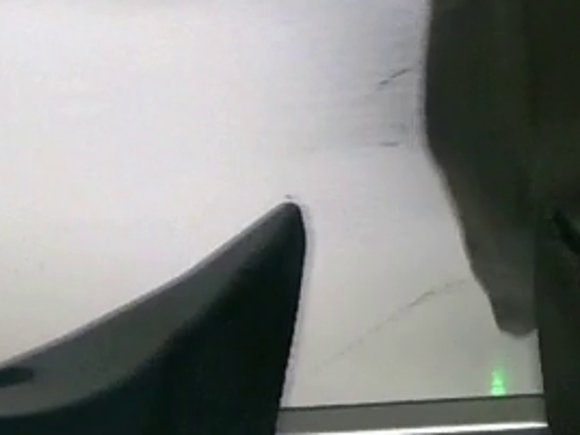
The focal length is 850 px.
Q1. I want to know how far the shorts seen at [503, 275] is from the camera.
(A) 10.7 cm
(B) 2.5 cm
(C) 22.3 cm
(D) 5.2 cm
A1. (C)

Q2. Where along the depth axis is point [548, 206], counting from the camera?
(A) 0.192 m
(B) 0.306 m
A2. (A)

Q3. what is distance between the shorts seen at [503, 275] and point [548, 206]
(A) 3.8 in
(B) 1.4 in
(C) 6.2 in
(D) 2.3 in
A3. (B)

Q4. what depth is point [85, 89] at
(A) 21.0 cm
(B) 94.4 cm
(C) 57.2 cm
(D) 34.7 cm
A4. (A)

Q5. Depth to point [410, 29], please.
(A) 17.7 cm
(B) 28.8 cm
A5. (A)

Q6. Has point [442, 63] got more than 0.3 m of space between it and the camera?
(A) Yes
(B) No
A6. (B)

